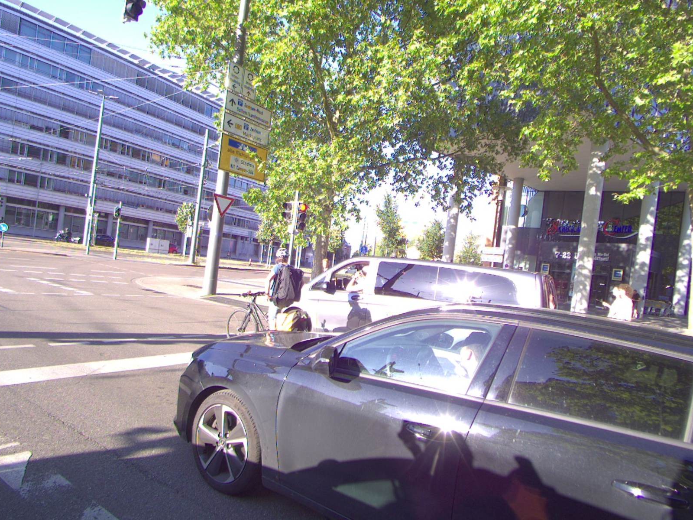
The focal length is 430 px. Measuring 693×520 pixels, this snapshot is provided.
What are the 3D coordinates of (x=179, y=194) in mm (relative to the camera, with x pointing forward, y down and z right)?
(67897, -9890, -26418)

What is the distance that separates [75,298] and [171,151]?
61.4 m

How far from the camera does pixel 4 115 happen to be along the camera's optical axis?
163ft

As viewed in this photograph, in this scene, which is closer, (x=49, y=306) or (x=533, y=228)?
(x=49, y=306)

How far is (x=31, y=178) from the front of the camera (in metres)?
56.9

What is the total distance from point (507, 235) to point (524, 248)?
4.77 m

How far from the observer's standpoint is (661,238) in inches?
1310

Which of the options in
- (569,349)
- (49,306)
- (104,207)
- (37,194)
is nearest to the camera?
(569,349)

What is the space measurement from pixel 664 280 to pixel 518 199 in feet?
41.0

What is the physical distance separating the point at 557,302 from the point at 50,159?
62.5 meters

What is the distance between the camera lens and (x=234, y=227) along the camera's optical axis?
78.1 meters

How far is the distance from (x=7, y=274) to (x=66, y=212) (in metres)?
49.8

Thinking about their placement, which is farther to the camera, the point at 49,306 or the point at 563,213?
the point at 563,213

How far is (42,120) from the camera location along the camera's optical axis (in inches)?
2061

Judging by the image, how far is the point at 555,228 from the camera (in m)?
35.4

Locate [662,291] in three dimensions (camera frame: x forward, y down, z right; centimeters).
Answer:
(3292, 238, 2454)

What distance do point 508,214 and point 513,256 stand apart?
6.37 metres

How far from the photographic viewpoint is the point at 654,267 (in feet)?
106

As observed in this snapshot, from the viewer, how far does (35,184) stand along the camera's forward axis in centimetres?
5264

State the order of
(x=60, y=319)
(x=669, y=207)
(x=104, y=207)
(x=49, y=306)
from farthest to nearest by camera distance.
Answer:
(x=104, y=207) > (x=669, y=207) > (x=49, y=306) > (x=60, y=319)

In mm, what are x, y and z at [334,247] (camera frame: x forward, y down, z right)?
(50203, -1373, -1430)

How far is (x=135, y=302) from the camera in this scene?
438 inches

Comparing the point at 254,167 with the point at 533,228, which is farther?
the point at 533,228
